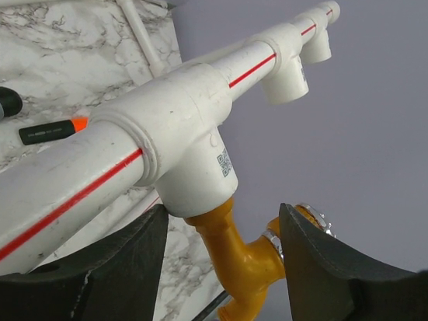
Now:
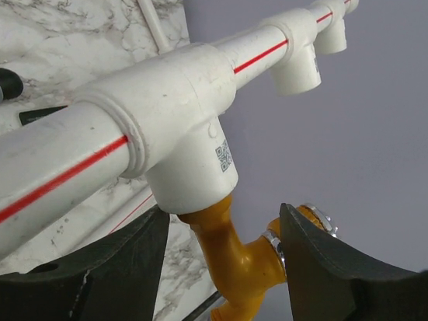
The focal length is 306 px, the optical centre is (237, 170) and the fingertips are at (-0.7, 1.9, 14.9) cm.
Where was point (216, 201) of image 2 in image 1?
[219, 204]
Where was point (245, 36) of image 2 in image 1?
[236, 52]
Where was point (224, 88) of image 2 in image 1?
[221, 101]
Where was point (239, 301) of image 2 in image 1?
[244, 297]
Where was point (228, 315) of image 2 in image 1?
[234, 311]
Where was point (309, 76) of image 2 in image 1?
[297, 86]
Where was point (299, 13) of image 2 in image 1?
[284, 28]
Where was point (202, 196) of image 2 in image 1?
[206, 200]
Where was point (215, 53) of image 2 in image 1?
[211, 70]
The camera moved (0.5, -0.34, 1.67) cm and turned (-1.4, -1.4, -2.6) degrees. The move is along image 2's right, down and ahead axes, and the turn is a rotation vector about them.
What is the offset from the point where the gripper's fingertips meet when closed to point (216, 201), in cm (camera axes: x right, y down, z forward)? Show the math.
Match in image 1: (219, 204)
Lens distortion: too large to triangulate
Estimated depth ~ 13.0 cm
Right of the camera = (x - centre x) * depth / focal length = (216 - 237) * 13.0 / 306 = -0.9 cm
Down from the camera = (y - centre y) * depth / focal length = (201 - 170) * 13.0 / 306 = 1.3 cm
From the fingertips = (right, down, depth) - fingertips = (-0.9, 1.3, 13.0) - (-0.7, 1.9, 14.9) = (-0.2, -0.6, -1.9) cm
Would the fingertips close on that exact spot? no
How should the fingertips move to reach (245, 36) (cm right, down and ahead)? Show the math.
Match in image 1: (236, 52)
Lens distortion: small
Corrected for the turn = (236, 52) rotated by (1.4, 1.4, 2.6) degrees = (249, 44)
Parallax in y = 44 - 36 = 8 px, too small to triangulate
Estimated depth ~ 17.2 cm
Right of the camera = (x - centre x) * depth / focal length = (245 - 237) * 17.2 / 306 = 0.4 cm
Down from the camera = (y - centre y) * depth / focal length = (36 - 170) * 17.2 / 306 = -7.5 cm
From the fingertips = (right, down, depth) - fingertips = (0.4, -7.5, 17.2) - (-0.7, 1.9, 14.9) = (1.1, -9.4, 2.3) cm
Would the fingertips close on that exact spot? no
